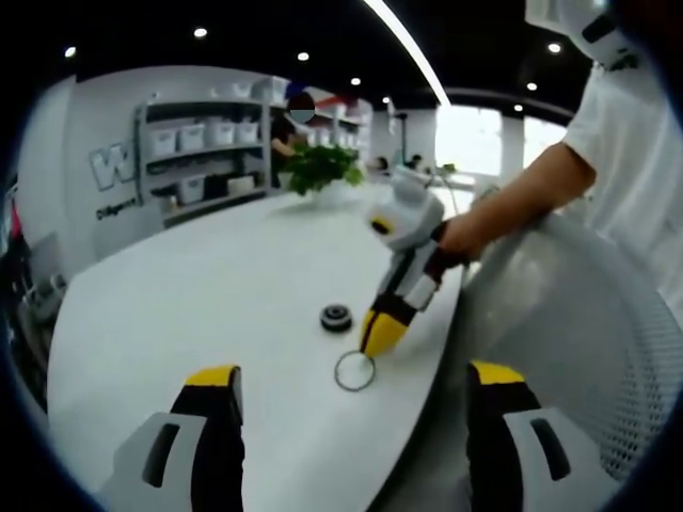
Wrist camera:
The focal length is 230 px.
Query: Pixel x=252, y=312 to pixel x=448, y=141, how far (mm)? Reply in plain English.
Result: Going straight from pixel x=252, y=312 to pixel x=448, y=141 covers 5257 millimeters.
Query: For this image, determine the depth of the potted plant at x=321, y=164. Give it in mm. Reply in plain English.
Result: In this image, the depth of the potted plant at x=321, y=164 is roughly 841 millimeters.
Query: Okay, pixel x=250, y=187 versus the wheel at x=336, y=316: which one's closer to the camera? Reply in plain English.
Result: Of pixel x=250, y=187 and the wheel at x=336, y=316, nearest the camera position is the wheel at x=336, y=316.
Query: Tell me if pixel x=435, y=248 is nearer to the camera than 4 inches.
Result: No
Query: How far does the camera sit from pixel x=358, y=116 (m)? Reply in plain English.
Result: From the lens, pixel x=358, y=116 is about 3.770 meters away.
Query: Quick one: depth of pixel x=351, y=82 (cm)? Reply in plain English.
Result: In camera coordinates, pixel x=351, y=82 has a depth of 345.0 centimeters.
